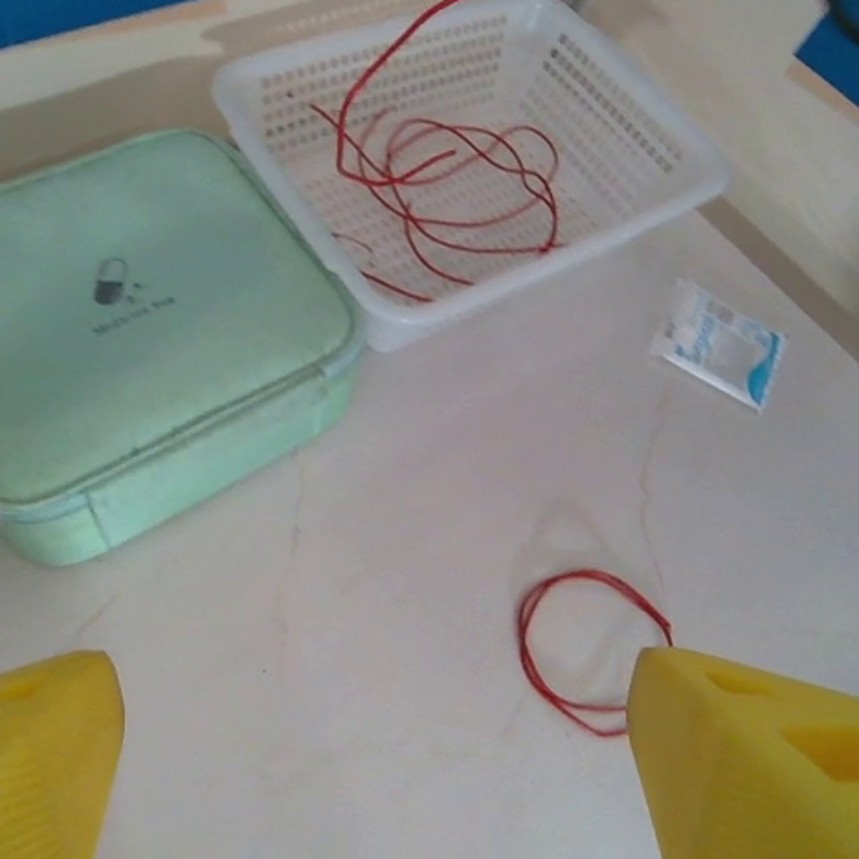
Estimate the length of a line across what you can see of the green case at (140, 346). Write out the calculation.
Actual size ≈ 24.2 cm
Opposite edges: (47, 169), (217, 491)
Size in pixels = √((217 - 47)² + (491 - 169)²) = 364 px
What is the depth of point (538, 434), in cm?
54.9
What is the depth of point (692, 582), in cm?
51.2
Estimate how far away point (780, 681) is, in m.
0.08
